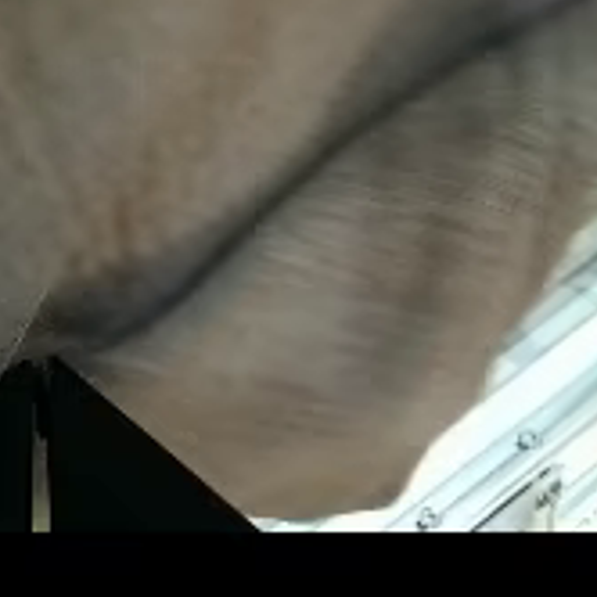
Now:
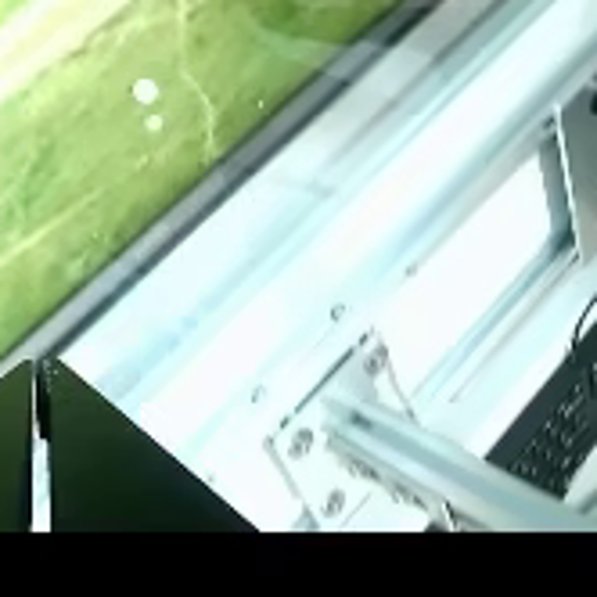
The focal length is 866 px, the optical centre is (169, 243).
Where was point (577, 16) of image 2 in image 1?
out of view
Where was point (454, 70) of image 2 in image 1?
out of view
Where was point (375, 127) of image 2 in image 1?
out of view
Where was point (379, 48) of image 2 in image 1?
out of view
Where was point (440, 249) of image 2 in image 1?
out of view
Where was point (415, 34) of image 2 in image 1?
out of view
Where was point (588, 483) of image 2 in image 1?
out of view
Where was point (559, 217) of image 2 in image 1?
out of view
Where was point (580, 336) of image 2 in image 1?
out of view
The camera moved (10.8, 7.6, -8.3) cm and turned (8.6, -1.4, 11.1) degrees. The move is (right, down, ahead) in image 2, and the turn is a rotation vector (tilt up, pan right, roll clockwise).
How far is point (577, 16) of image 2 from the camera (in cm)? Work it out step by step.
In image 1: out of view, so can't triangulate
Depth ≈ 50.0 cm
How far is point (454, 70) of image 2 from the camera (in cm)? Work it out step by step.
In image 1: out of view, so can't triangulate
Depth ≈ 46.7 cm
